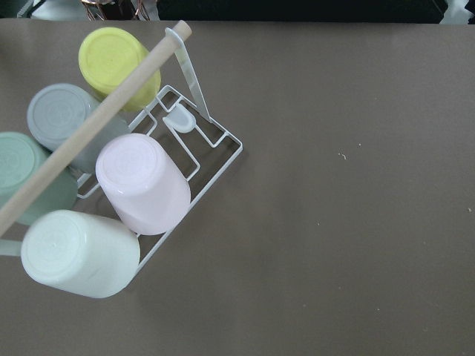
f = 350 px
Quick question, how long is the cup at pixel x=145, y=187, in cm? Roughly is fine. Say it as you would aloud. Nine centimetres.
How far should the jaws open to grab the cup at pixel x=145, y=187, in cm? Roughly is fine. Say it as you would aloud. Six centimetres.
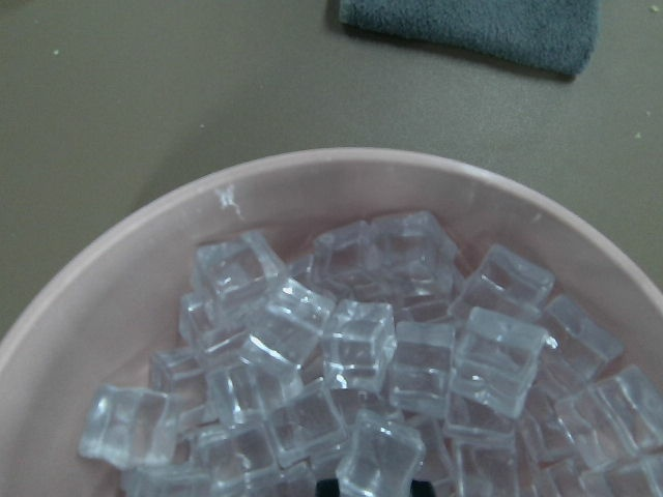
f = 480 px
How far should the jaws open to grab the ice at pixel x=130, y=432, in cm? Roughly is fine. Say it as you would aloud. Three centimetres.
